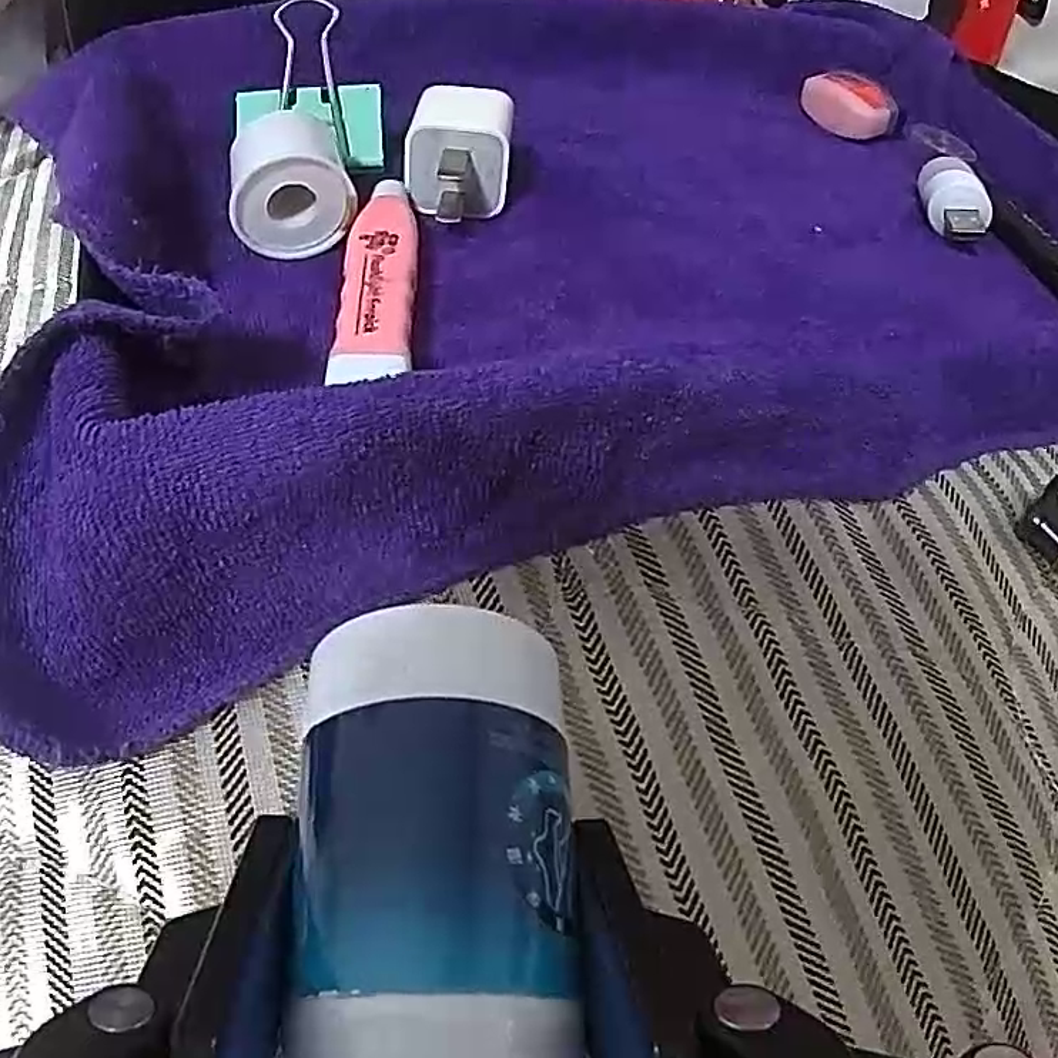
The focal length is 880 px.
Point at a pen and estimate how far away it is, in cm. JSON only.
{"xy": [375, 288], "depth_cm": 17.3}
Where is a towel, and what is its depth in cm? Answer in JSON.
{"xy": [703, 374], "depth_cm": 13.5}
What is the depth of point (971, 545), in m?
0.16
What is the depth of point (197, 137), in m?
0.22
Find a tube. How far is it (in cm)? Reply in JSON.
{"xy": [429, 914], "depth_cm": 9.0}
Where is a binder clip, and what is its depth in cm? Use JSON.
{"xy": [352, 114], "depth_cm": 21.5}
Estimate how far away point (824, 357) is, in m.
0.14
